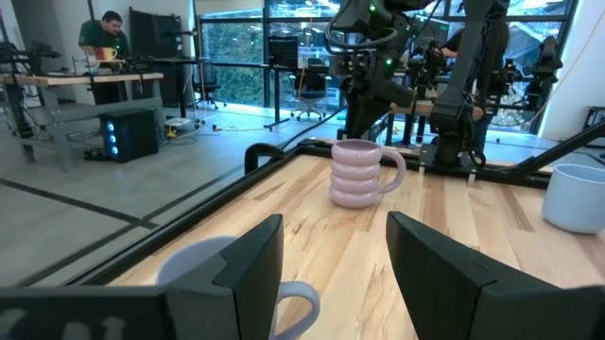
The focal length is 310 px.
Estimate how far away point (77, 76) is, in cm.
259.2
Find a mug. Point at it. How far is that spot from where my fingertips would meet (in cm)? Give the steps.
Where the fingertips would meet: pixel (334, 226), depth ~ 11.0 cm
Mug: pixel (355, 189), depth ~ 52.1 cm
Ahead = object depth - fingertip depth = 52.1 - 11.0 = 41.1 cm
Right of the fingertips ~ 7.5 cm
Down from the fingertips ~ 0.9 cm
Straight-line distance = sqrt(ahead**2 + right**2 + down**2) = sqrt(41.1**2 + 7.5**2 + 0.9**2) = 41.8 cm
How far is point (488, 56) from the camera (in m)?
0.629
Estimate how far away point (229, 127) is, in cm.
434.2
